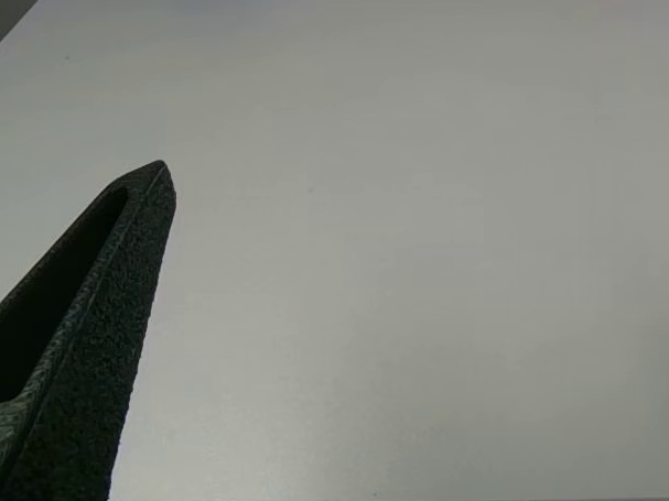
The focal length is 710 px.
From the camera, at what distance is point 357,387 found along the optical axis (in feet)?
0.855

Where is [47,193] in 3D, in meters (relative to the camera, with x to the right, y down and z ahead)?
(-0.141, -0.029, 0.366)

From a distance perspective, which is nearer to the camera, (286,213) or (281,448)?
(281,448)

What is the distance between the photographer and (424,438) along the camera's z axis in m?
0.242

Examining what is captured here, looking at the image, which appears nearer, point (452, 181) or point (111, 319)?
point (111, 319)

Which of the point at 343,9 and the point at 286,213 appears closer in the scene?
the point at 286,213

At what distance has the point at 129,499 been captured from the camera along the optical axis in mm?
243

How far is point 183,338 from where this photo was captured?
0.947ft

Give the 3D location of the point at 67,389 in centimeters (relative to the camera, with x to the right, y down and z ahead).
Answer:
(-3.0, 1.6, 8.5)

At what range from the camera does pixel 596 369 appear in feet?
0.821

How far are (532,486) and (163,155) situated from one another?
24.6cm

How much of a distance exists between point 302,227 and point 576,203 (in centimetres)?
12.4

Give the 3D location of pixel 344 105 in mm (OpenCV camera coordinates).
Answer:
(6, -80, 387)

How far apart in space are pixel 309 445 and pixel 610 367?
110mm

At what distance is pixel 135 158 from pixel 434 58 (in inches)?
6.94

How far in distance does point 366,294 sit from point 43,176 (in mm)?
190

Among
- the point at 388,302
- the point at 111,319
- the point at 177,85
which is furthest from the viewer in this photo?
the point at 177,85

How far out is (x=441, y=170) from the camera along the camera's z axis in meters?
0.339

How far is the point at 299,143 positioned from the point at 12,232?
141 mm

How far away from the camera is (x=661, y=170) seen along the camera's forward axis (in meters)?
0.318

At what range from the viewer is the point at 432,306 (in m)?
0.282

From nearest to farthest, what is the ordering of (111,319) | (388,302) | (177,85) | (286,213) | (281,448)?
(111,319) < (281,448) < (388,302) < (286,213) < (177,85)

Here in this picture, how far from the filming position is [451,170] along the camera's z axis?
1.110ft
